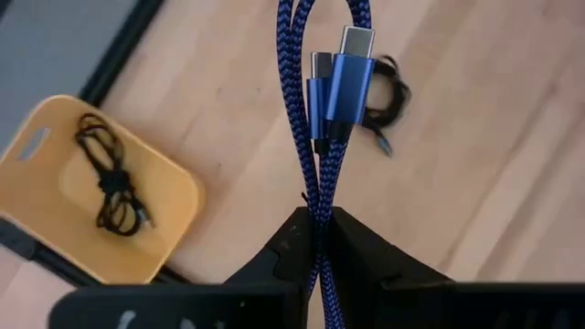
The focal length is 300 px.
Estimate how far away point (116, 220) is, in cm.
38.1
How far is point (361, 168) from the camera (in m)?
0.387
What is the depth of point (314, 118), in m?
0.091
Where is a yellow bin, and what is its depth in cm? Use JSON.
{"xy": [51, 196], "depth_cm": 36.4}
